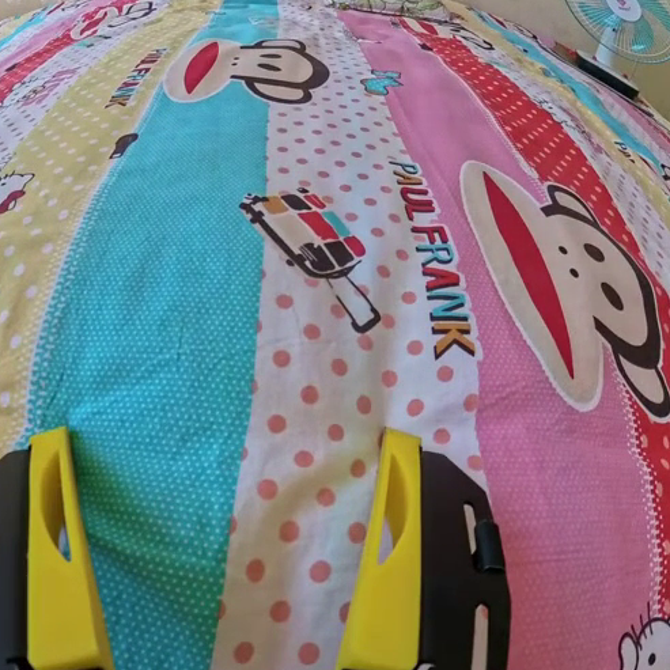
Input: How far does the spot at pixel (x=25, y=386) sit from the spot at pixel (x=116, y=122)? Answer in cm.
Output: roughly 26.7 cm
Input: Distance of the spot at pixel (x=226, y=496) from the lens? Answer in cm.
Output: I'd say 13.1 cm.
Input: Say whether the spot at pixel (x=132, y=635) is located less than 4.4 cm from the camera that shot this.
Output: No
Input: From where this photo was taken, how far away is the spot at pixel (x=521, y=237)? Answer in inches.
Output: Estimated at 10.2 in.
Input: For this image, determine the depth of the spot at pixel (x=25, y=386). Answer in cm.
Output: The depth is 13.6 cm.
